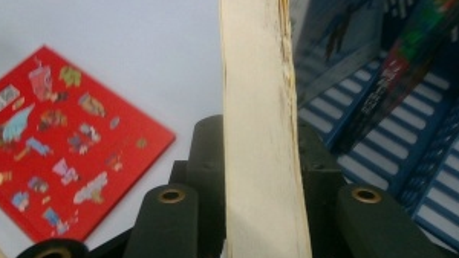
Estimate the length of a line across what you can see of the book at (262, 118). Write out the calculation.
Actual size ≈ 1.7 cm
Edge pixels: (224, 119), (296, 118)
Size in pixels = √((296 - 224)² + (119 - 118)²) = 72 px
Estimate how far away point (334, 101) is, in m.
0.402
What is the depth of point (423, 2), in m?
0.196
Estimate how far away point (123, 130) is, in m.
0.386
